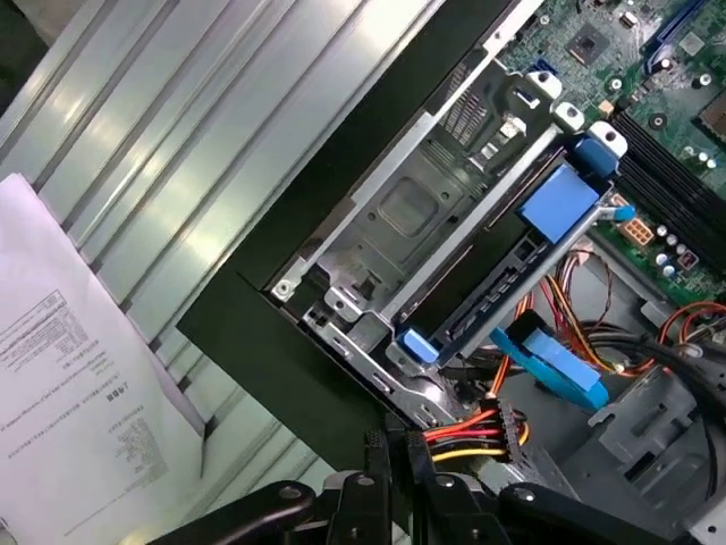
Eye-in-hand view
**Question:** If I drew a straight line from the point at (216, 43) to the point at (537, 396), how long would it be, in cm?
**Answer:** Best guess: 37.0 cm.

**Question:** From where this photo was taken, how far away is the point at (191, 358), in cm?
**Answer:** About 36.8 cm.

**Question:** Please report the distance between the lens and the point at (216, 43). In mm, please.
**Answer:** Maybe 345 mm.

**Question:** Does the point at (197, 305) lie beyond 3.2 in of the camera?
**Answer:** yes

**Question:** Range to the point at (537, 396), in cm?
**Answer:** It's about 34.6 cm away.

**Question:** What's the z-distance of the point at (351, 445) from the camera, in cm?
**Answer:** 18.4 cm or so.

